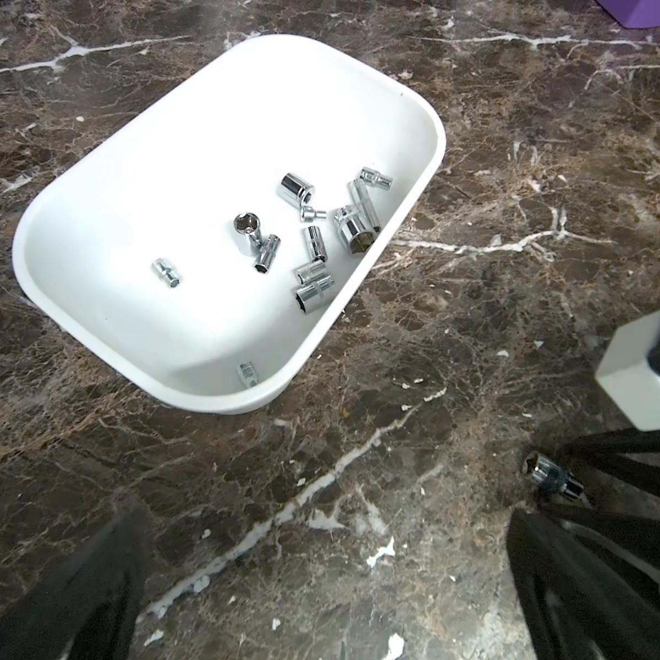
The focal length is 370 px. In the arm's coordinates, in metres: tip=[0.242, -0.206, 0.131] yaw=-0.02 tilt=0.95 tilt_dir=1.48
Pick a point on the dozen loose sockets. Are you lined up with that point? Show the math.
Dozen loose sockets: at (314, 239)
Spot straight below the gripper: (311, 526)
Offset right in the picture: about -0.003 m
Offset up in the picture: about 0.172 m
Picture right, in the arm's axes = (cos(yaw), sin(yaw)) = (cos(-0.02), sin(-0.02)) = (1.000, -0.020)
Picture up, in the arm's axes = (-sin(yaw), cos(yaw)) = (0.020, 1.000)
Move = offset right * picture right + offset up * picture up = -0.003 * (1.000, -0.020) + 0.172 * (0.020, 1.000) = (0.000, 0.172) m
Goal = tip + move = (0.242, -0.206) + (0.000, 0.172) = (0.242, -0.034) m
Length of the move = sqrt(0.000^2 + 0.172^2) = 0.172 m
Lined up (within 0.02 m)? 0.172 >= 0.02, so no
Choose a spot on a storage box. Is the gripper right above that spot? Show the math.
Storage box: at (135, 188)
Spot straight below the gripper: (311, 526)
Offset right in the picture: about -0.119 m
Offset up in the picture: about 0.179 m
Picture right, in the arm's axes = (cos(yaw), sin(yaw)) = (cos(-0.02), sin(-0.02)) = (1.000, -0.020)
Picture up, in the arm's axes = (-sin(yaw), cos(yaw)) = (0.020, 1.000)
Move = offset right * picture right + offset up * picture up = -0.119 * (1.000, -0.020) + 0.179 * (0.020, 1.000) = (-0.115, 0.181) m
Goal = tip + move = (0.242, -0.206) + (-0.115, 0.181) = (0.127, -0.025) m
Length of the move = sqrt((-0.115)^2 + 0.181^2) = 0.214 m
Lined up (within 0.02 m)? 0.214 >= 0.02, so no
